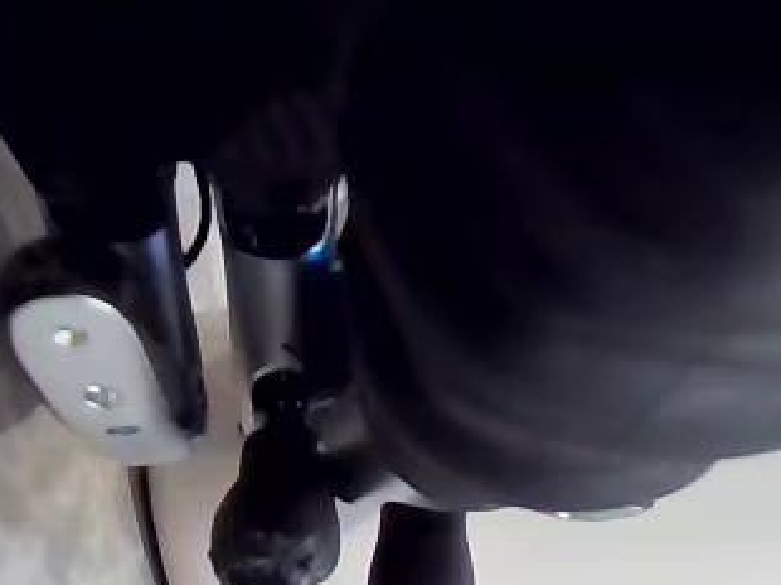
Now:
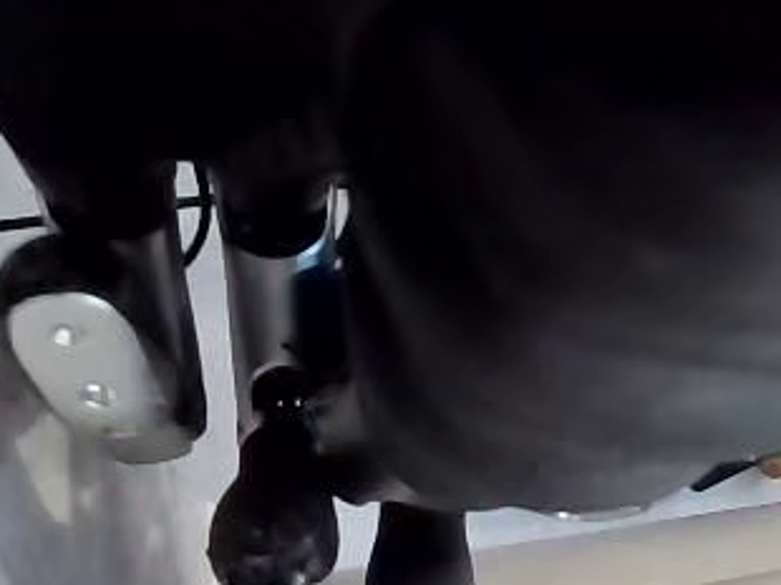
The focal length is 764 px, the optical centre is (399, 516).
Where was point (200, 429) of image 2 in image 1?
on the gripper
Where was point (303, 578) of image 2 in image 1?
on the gripper
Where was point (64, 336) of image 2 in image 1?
on the gripper
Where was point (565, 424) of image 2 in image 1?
on the gripper
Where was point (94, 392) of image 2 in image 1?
on the gripper
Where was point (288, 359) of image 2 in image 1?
on the gripper
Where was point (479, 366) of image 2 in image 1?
on the gripper
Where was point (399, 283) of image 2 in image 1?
on the gripper
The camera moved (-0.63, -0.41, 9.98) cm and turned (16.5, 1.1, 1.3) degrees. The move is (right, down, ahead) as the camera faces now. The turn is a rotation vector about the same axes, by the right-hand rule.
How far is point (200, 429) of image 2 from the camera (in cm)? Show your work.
In image 1: it moves with the camera, so can't triangulate
Depth ≈ 12.2 cm
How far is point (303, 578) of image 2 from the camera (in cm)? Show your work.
In image 1: it moves with the camera, so can't triangulate
Depth ≈ 10.3 cm
